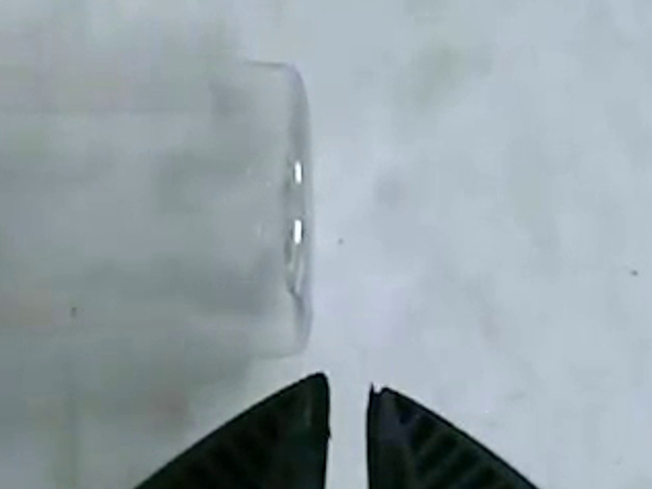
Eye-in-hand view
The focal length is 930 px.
Question: What's the depth to pixel (85, 203)?
Answer: 160 millimetres

Question: Estimate depth: pixel (285, 349).
Answer: 159 millimetres

Question: Range to pixel (374, 145)?
Answer: 168 millimetres

Question: Need depth of pixel (440, 120) from the camera.
Answer: 170 millimetres

Question: How far does the camera sit from pixel (143, 36)?
Answer: 167 millimetres

Question: Distance of pixel (81, 75) from the lens?
Answer: 164 millimetres

Question: What's the z-distance of pixel (353, 452) from the camera?
Answer: 157 millimetres

